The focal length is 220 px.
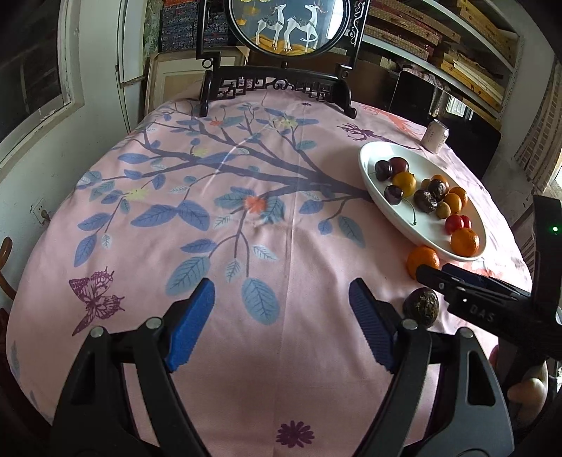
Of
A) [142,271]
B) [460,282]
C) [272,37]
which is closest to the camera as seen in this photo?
[460,282]

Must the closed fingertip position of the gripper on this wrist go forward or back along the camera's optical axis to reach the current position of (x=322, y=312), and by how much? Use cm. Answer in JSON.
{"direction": "forward", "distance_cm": 3.6}

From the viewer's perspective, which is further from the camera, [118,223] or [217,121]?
[217,121]

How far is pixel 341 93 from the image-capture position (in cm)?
49.9

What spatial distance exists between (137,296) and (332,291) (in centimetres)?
16.9

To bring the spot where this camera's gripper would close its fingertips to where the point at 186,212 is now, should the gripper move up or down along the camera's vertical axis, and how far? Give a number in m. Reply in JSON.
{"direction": "up", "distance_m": 0.046}

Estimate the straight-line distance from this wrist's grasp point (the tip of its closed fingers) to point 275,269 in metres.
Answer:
0.057

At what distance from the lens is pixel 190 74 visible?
0.970 meters

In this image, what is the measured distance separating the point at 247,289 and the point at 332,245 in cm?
9.6

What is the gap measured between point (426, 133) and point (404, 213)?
1.315ft

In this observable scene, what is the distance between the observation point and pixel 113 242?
17.2 cm

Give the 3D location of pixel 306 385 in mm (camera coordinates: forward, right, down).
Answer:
(125, 18, 118)

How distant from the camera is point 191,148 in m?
0.297

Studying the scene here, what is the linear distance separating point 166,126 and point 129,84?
3.627ft

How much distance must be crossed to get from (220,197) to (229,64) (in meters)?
1.130

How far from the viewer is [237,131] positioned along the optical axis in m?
0.347

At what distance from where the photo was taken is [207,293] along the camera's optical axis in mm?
107

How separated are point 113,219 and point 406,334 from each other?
0.272m

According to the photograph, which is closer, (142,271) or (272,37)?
(142,271)

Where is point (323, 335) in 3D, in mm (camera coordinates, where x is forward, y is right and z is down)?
(154, 34, 89)

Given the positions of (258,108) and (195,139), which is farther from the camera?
(258,108)

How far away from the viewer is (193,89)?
1.580ft

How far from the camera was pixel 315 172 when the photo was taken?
29.2cm

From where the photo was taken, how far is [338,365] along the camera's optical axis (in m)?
0.138

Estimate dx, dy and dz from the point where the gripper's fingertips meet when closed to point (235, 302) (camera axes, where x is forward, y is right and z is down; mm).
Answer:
(30, -36, 28)

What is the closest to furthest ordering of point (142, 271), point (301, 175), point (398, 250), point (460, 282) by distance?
1. point (460, 282)
2. point (142, 271)
3. point (398, 250)
4. point (301, 175)

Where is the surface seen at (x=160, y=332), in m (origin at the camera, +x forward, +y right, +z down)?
(0.066, -0.047, 0.042)
